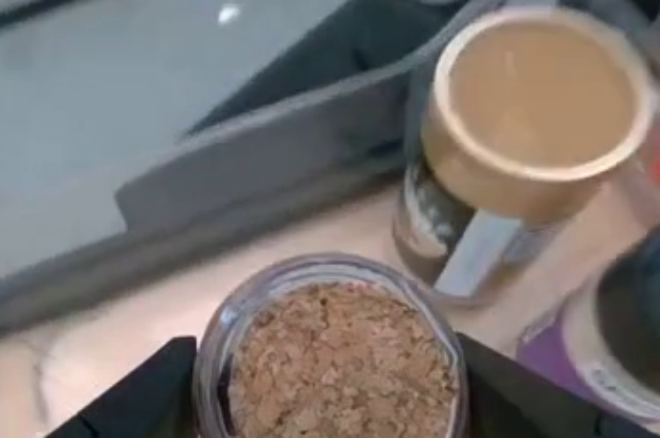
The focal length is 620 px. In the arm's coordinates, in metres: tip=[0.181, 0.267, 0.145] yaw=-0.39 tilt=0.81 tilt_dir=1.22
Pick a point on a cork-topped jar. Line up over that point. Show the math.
Cork-topped jar: pixel (338, 391)
Where the gripper would land: (311, 355)
Gap right in the image ≈ 0.002 m
Gap up in the image ≈ -0.011 m
Image right, in the arm's axes = (cos(yaw), sin(yaw)) = (cos(-0.39), sin(-0.39)) = (0.925, -0.380)
Image up, in the arm's axes = (-sin(yaw), cos(yaw)) = (0.380, 0.925)
Move = gap right × image right + gap up × image up = 0.002 × (0.925, -0.380) + (-0.011) × (0.380, 0.925) = (-0.002, -0.011) m
Goal = tip + move = (0.181, 0.267) + (-0.002, -0.011) = (0.179, 0.256) m
Distance to move = √((-0.002)² + (-0.011)²) = 0.011 m
Lined up before moving (within 0.02 m)? 0.011 < 0.02, so yes
